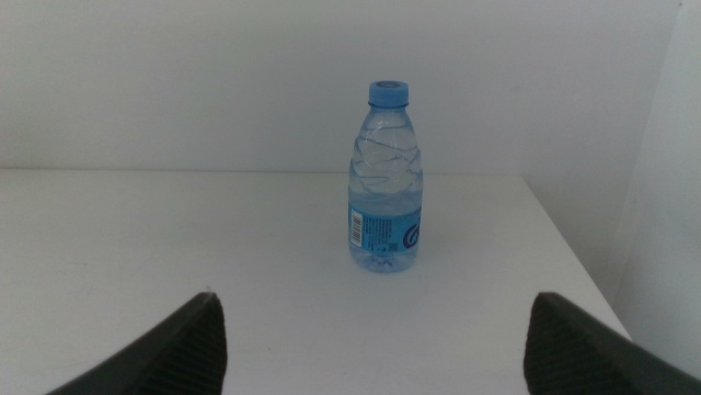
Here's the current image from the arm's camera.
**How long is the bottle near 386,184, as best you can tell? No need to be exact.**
0.17 m

